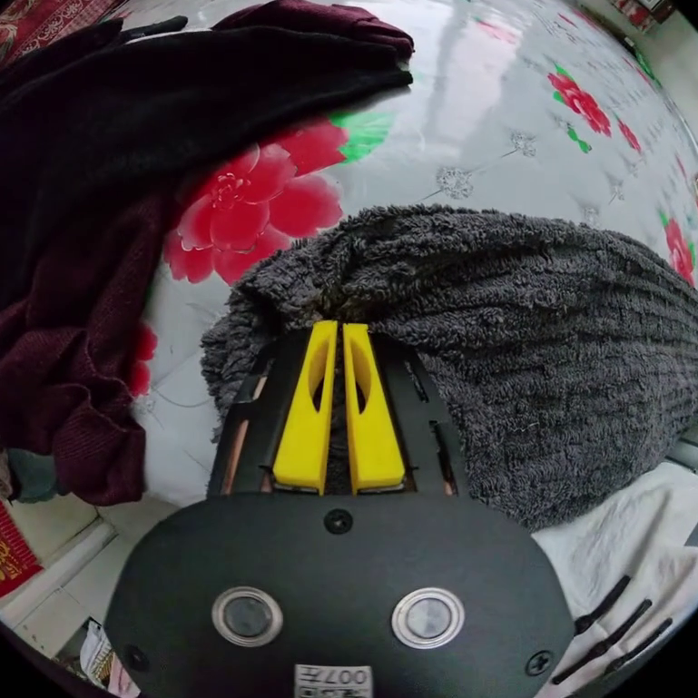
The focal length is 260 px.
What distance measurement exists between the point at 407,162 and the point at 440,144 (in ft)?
0.14

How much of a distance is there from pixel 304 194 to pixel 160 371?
237 mm

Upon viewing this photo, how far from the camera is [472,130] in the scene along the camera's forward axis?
0.609ft

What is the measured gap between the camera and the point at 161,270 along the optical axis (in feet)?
0.73

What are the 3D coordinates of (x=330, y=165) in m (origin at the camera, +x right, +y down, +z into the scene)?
(-0.017, -0.175, 0.205)

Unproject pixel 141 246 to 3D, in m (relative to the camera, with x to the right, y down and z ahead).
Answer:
(-0.194, -0.090, 0.178)

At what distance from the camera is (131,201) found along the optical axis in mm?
160

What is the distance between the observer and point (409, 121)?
19.2cm

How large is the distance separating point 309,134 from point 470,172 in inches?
6.59

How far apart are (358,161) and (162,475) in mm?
408

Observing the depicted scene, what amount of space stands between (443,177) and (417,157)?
3.2 cm

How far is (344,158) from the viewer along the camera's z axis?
0.667 feet

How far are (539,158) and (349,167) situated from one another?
21.7cm

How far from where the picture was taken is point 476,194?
191 mm

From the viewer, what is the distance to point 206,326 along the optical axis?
0.23 meters

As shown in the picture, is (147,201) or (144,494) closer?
(147,201)

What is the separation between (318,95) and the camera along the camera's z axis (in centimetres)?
18.1

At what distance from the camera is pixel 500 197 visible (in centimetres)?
18.9

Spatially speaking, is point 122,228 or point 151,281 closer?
point 122,228

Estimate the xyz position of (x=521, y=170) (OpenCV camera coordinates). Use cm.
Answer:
(18.1, -17.9, 18.6)
